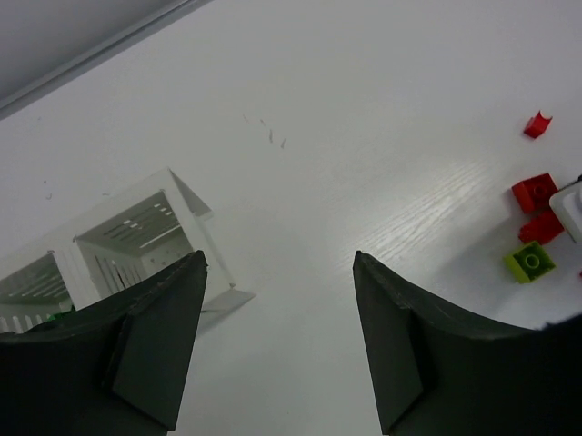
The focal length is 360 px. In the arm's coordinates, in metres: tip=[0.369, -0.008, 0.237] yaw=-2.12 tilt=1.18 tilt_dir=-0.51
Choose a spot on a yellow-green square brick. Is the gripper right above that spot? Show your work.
Yellow-green square brick: at (528, 262)
Going straight down, the gripper lands at: (307, 303)
Offset right in the image ≈ 0.227 m
Offset up in the image ≈ 0.036 m
Image right, in the arm's axes = (cos(yaw), sin(yaw)) = (cos(-2.12), sin(-2.12)) = (-0.522, -0.853)
Image up, in the arm's axes = (-sin(yaw), cos(yaw)) = (0.853, -0.522)
Move = offset right · image right + offset up · image up = 0.227 · (-0.522, -0.853) + 0.036 · (0.853, -0.522) = (-0.088, -0.212) m
New position = tip + move = (0.369, -0.008) + (-0.088, -0.212) = (0.281, -0.220) m
Length of the move = √((-0.088)² + (-0.212)²) = 0.230 m
Lined up (within 0.02 m)? 0.230 ≥ 0.02, so no
